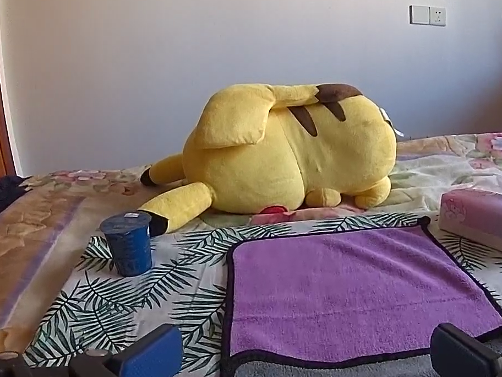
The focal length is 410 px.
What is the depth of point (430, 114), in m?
1.752
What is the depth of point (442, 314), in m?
0.398
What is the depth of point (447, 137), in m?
1.037
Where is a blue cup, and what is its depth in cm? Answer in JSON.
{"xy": [126, 232], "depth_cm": 45.8}
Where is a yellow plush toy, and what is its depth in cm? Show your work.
Position in the image: (264, 145)
Opposite edges: (257, 84), (272, 206)
Apparent span = sqrt((272 - 257)**2 + (206 - 84)**2) = 123 px
Real span ~ 21.4 cm
Distance from the camera = focal length * real span / apparent span = 410 * 21.4 / 123 = 71.3 cm
